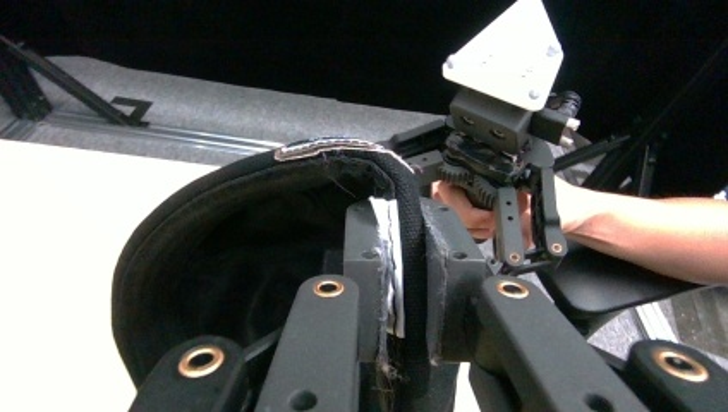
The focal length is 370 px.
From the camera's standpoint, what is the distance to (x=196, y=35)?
1298 mm

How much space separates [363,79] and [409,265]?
1340 millimetres

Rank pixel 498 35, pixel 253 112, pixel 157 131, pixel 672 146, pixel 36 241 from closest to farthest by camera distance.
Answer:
pixel 498 35
pixel 36 241
pixel 672 146
pixel 157 131
pixel 253 112

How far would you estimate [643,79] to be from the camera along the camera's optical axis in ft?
3.931

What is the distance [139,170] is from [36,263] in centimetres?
12.4

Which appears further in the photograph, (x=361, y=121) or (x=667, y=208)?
(x=361, y=121)

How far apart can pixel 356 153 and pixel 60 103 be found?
5.878ft

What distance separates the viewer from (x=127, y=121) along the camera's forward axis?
139.5cm

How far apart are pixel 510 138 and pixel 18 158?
1.532 ft

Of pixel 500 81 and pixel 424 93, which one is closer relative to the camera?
pixel 500 81

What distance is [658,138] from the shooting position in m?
1.150

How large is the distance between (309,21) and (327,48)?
4.18 inches

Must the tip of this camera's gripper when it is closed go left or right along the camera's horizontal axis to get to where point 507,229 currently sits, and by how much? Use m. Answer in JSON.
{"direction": "right", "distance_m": 0.068}

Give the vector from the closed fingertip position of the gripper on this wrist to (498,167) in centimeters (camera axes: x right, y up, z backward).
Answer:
(7.1, 3.1, -10.8)

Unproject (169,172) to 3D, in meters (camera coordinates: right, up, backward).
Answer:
(-0.208, 0.036, -0.396)

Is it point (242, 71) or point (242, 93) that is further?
point (242, 93)

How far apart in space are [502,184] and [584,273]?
215mm

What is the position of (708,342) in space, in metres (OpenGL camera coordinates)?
(1.011, -0.400, -1.090)

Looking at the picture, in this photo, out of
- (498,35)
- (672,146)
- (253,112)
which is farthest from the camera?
(253,112)

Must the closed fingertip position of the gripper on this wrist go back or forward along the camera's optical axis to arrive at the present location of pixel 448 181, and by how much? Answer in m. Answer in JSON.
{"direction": "forward", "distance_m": 0.123}

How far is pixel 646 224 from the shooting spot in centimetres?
33.8

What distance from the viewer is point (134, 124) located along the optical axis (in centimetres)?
139.2

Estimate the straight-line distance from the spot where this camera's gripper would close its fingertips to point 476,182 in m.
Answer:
0.135

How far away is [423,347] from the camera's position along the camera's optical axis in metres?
0.090

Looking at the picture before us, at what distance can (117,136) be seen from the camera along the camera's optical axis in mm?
1342

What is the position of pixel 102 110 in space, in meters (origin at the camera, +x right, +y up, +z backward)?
(-0.979, 0.358, -1.380)

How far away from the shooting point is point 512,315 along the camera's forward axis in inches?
2.53
